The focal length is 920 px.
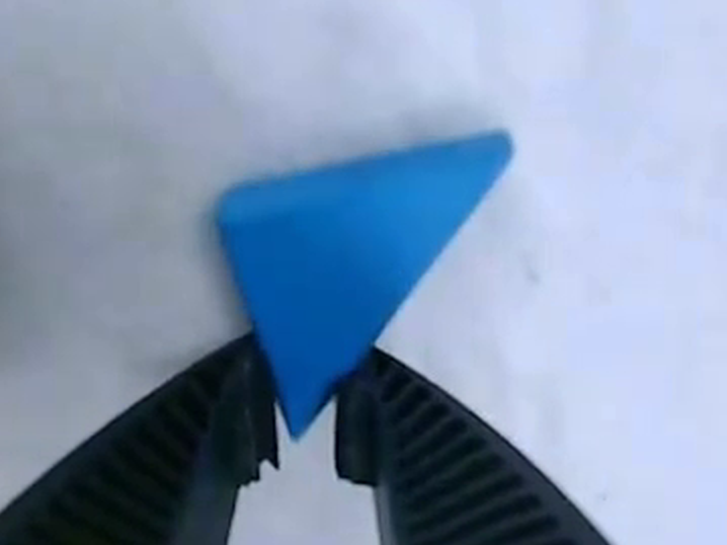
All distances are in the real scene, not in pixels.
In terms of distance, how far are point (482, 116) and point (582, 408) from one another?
44 millimetres

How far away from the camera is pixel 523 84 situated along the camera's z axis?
0.105 m

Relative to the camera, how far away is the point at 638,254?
0.378ft

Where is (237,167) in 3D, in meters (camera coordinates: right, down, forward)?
(-0.015, -0.013, 0.109)

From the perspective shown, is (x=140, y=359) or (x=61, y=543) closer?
(x=61, y=543)

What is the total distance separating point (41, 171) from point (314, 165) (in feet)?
0.109

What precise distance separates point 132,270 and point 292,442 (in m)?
0.033

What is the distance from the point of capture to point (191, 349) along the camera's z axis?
121 millimetres

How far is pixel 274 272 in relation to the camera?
0.109 m

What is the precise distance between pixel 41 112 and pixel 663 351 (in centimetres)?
8.3

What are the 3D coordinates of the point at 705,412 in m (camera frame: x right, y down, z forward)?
(0.045, 0.018, 0.126)

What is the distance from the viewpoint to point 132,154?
108mm

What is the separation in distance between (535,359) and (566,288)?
0.43 inches

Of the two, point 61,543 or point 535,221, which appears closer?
point 61,543

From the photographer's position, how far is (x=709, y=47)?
103mm

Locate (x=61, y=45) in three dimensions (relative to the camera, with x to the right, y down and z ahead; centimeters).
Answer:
(-3.4, -2.6, 10.2)

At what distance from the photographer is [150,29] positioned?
0.101m

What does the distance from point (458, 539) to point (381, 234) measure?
34 millimetres

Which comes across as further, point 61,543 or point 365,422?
point 365,422

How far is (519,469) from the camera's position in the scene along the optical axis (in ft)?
0.335

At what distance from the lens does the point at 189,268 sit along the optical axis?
115 mm
